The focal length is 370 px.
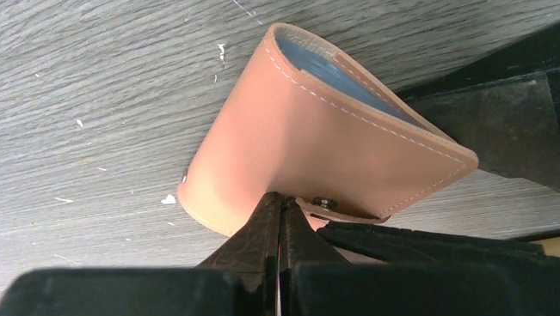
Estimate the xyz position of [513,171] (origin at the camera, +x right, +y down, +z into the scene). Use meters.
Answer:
(0.082, 0.005, 0.128)

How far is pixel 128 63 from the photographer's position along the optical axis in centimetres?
13.4

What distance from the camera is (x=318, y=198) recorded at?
0.432ft

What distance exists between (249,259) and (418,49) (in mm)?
84

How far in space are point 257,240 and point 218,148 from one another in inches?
2.32

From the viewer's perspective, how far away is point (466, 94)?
0.111m

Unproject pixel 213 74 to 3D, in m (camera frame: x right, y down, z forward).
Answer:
(-0.024, -0.030, 0.134)

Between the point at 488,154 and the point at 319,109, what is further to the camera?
the point at 488,154

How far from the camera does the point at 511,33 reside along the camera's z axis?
0.109 metres

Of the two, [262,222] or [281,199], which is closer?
[262,222]

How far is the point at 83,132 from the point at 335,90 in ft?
0.404

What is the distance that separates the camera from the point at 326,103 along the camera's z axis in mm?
101

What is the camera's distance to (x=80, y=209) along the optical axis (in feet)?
0.733

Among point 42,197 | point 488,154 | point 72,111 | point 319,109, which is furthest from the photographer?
point 42,197

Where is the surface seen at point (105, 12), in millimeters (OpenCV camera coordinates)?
(-56, -47, 118)

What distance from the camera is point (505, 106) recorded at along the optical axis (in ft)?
0.352

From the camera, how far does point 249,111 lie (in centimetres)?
12.0

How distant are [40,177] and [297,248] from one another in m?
0.173

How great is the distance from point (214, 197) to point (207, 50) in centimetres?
6.3

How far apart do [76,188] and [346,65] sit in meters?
0.168

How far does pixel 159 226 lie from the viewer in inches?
9.05

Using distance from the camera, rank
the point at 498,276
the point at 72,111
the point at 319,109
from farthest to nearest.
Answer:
the point at 72,111, the point at 319,109, the point at 498,276

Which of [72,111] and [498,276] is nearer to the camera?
[498,276]
